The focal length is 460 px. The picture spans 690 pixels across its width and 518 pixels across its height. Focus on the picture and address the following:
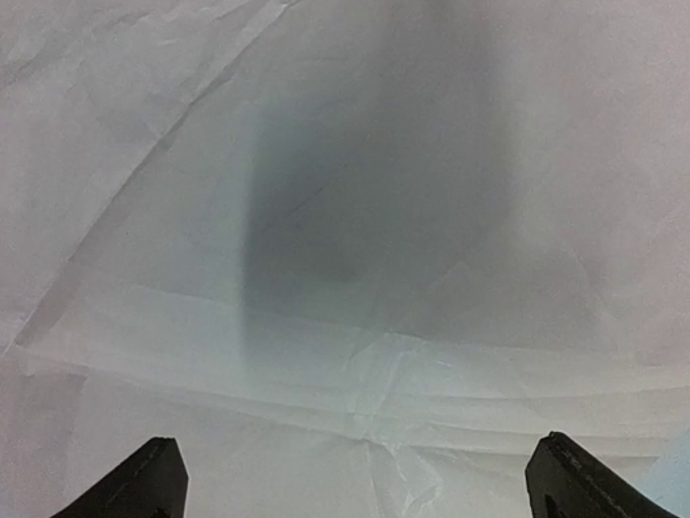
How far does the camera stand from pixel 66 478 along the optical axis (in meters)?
0.221

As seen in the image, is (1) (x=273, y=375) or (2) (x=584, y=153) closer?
(2) (x=584, y=153)

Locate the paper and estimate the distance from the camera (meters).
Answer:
[339, 209], 0.187 meters

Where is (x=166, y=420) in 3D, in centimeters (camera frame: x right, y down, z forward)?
(-8.8, 8.1, 20.6)

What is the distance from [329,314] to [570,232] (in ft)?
0.347

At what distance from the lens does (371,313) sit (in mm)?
186

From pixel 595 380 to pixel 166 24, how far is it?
26.4 cm

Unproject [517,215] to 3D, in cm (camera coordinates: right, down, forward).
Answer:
(7.0, -1.7, 17.5)

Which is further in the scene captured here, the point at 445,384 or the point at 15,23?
the point at 15,23

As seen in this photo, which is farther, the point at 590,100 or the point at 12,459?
the point at 12,459

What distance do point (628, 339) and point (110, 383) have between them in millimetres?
248

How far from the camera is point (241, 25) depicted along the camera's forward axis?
0.192 meters

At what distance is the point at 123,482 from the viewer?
7.4cm

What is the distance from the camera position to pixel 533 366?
0.578 feet

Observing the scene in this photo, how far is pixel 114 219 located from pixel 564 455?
0.211 metres

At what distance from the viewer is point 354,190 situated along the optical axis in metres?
0.186

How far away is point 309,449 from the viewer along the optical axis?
7.62 inches

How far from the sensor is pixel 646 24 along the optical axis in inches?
6.29
